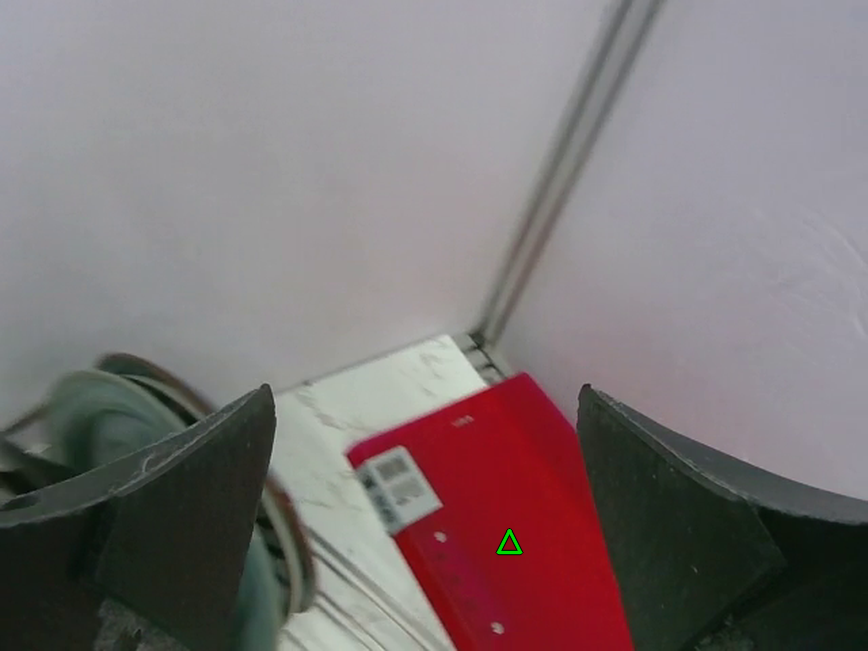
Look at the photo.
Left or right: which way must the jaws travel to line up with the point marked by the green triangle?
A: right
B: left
A
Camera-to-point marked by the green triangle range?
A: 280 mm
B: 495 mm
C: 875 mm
B
